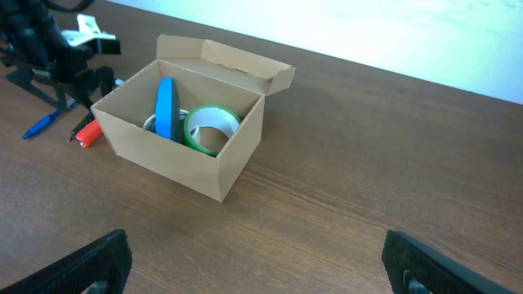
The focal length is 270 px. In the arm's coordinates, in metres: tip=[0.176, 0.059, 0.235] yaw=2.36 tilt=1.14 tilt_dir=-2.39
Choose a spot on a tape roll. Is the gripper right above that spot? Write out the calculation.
Tape roll: pixel (211, 115)
Going straight down, the gripper lands: below the image
Error right in the image: about -0.063 m
Error up in the image: about 0.270 m
Image right, in the arm's axes = (cos(yaw), sin(yaw)) = (cos(2.36), sin(2.36)) = (-0.710, 0.704)
Image up, in the arm's axes = (-sin(yaw), cos(yaw)) = (-0.704, -0.710)
Move = error right * image right + error up * image up = -0.063 * (-0.710, 0.704) + 0.270 * (-0.704, -0.710) = (-0.145, -0.236) m
Goal = tip + move = (0.176, 0.059) + (-0.145, -0.236) = (0.031, -0.177) m
Distance to move = sqrt((-0.145)^2 + (-0.236)^2) = 0.277 m
Lined up (within 0.02 m)? 0.277 >= 0.02, so no
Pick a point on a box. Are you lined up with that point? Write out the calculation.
Box: pixel (225, 77)
Going straight down, the gripper lands: below the image
Error right in the image: about -0.045 m
Error up in the image: about 0.329 m
Image right, in the arm's axes = (cos(yaw), sin(yaw)) = (cos(2.36), sin(2.36)) = (-0.710, 0.704)
Image up, in the arm's axes = (-sin(yaw), cos(yaw)) = (-0.704, -0.710)
Move = error right * image right + error up * image up = -0.045 * (-0.710, 0.704) + 0.329 * (-0.704, -0.710) = (-0.200, -0.265) m
Goal = tip + move = (0.176, 0.059) + (-0.200, -0.265) = (-0.024, -0.206) m
Distance to move = sqrt((-0.200)^2 + (-0.265)^2) = 0.332 m
Lined up (within 0.02 m)? 0.332 >= 0.02, so no
